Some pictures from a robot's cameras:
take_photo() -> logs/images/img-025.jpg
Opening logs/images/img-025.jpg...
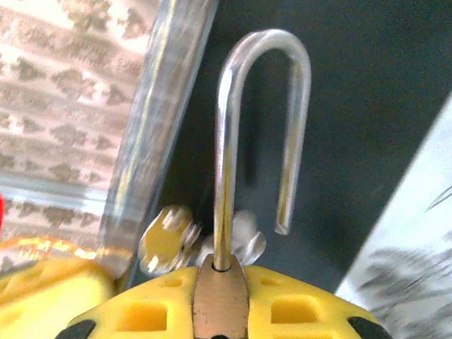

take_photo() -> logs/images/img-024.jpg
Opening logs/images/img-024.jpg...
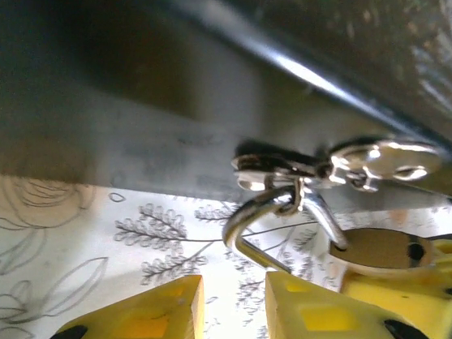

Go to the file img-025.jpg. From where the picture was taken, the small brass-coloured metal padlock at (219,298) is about 2.9 inches away.
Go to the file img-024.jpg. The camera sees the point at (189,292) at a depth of 3.0 inches.
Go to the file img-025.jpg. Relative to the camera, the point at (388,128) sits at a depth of 4.4 inches.
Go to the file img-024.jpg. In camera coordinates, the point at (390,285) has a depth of 4.7 inches.
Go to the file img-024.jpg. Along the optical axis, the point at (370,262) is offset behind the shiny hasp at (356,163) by 2.1 inches.
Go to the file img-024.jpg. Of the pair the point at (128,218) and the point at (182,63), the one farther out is the point at (128,218).
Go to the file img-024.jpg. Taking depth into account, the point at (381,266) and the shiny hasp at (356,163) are 2.8 inches apart.
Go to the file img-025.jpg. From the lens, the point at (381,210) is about 4.8 inches away.
